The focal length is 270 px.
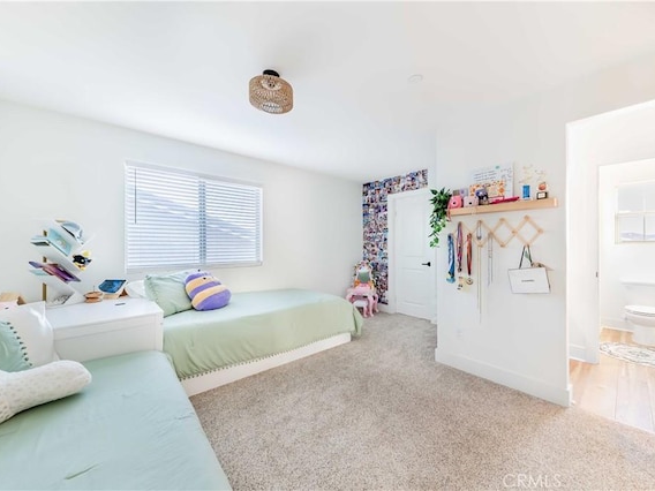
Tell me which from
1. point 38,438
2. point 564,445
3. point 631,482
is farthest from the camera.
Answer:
point 564,445

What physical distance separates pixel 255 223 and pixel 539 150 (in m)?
3.24

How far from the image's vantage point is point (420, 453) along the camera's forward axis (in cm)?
148

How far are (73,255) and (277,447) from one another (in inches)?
90.1

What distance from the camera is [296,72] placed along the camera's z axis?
5.92 feet

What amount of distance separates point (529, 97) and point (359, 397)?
107 inches

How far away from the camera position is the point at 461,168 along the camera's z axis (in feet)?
8.02

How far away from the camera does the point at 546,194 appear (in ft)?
6.27

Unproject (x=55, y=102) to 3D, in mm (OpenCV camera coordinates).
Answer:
(-2213, -1179, 2327)

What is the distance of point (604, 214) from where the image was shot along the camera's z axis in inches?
131

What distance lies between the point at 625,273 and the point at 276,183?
4784mm

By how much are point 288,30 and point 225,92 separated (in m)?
0.84

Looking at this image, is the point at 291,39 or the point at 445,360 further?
the point at 445,360

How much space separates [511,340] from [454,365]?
0.59m

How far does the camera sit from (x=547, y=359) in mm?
1932

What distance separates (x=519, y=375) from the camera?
2.06 m

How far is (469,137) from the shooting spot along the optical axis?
238cm

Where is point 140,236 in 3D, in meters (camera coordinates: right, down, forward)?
(-1.96, -0.09, 2.93)

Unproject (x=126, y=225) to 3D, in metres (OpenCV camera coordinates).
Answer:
(-2.03, -0.20, 2.84)

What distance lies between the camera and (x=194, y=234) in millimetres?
3293

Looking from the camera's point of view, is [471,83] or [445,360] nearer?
[471,83]

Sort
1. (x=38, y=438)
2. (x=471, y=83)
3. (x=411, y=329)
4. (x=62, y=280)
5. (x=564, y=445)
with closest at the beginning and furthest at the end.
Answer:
(x=38, y=438) < (x=564, y=445) < (x=471, y=83) < (x=62, y=280) < (x=411, y=329)
